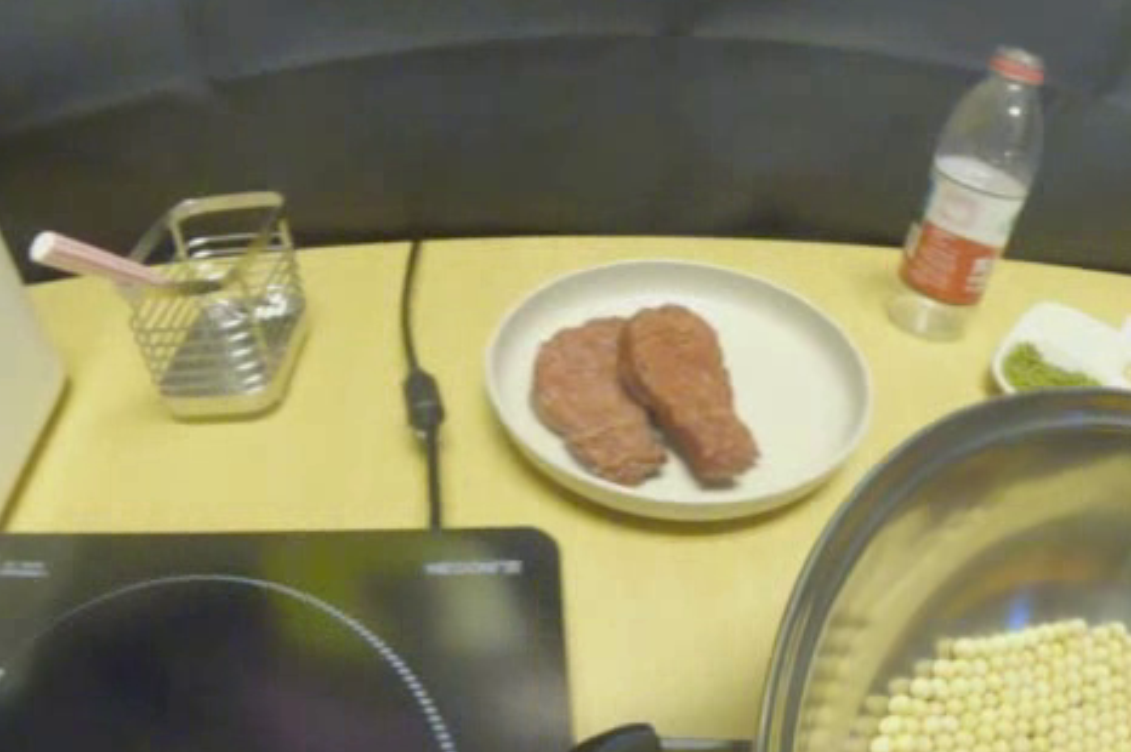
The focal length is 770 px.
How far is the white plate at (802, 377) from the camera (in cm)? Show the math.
Real size ≈ 21.3 cm
Edge pixels: (489, 390), (870, 390)
Size in pixels = 870 - 489 = 381 px
Depth = focal length × real size / size in pixels = 770 × 21.3 / 381 = 43.0 cm
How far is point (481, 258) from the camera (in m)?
0.53
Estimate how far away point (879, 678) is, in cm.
20.6
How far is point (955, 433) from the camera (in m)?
0.20
